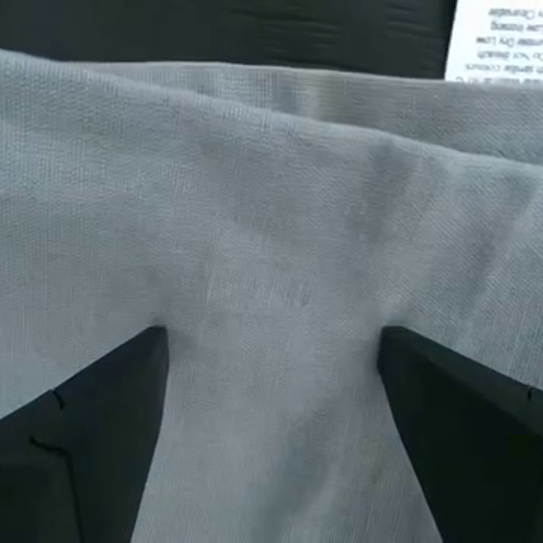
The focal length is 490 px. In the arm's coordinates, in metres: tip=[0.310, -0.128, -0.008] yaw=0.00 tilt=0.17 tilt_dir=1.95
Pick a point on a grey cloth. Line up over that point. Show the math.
Grey cloth: pixel (26, 204)
Spot straight below the gripper: (286, 353)
Gap right in the picture ~ -0.057 m
Gap up in the picture ~ 0.033 m
Picture right, in the arm's axes = (cos(yaw), sin(yaw)) = (cos(0.00), sin(0.00)) = (1.000, 0.000)
Picture up, in the arm's axes = (-sin(yaw), cos(yaw)) = (0.000, 1.000)
Move = gap right * picture right + gap up * picture up = -0.057 * (1.000, 0.000) + 0.033 * (0.000, 1.000) = (-0.057, 0.033) m
New position = tip + move = (0.310, -0.128) + (-0.057, 0.033) = (0.253, -0.095) m
Distance to move = sqrt((-0.057)**2 + 0.033**2) = 0.066 m
Lined up before moving (within 0.02 m)? 0.066 >= 0.02, so no
